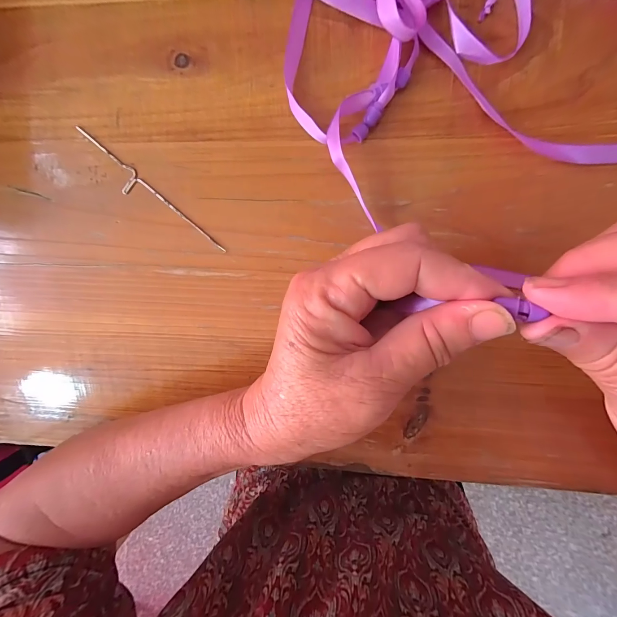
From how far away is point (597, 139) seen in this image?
0.17 metres

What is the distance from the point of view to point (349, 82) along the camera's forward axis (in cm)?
18.4

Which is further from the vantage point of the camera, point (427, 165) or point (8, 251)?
point (8, 251)

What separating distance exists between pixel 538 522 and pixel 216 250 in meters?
1.31

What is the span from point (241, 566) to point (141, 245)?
25.7 cm

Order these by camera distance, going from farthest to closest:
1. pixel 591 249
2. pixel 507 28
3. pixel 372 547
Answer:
pixel 372 547 > pixel 507 28 > pixel 591 249

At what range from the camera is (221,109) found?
192 millimetres

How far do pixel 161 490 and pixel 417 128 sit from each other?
25.5cm

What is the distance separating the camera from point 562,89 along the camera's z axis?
174 millimetres

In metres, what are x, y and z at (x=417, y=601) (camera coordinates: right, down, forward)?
(0.082, 0.221, 0.232)

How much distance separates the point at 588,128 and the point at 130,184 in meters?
0.28

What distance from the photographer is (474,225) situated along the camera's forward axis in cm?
18.8

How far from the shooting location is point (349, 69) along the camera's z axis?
0.18 m

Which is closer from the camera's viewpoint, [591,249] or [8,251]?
[591,249]

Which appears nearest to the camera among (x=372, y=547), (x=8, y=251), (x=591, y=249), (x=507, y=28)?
(x=591, y=249)

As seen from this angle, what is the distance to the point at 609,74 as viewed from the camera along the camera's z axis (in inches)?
6.72

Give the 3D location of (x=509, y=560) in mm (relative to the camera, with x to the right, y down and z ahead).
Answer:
(651, 815, 997)

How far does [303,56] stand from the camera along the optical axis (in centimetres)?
18.3

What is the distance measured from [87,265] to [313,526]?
0.878 feet

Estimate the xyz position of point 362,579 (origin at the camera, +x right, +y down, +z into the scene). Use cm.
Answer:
(3.8, 19.0, 21.7)

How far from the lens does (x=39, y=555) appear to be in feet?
0.57

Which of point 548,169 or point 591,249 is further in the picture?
point 548,169

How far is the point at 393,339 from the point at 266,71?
17.9 cm
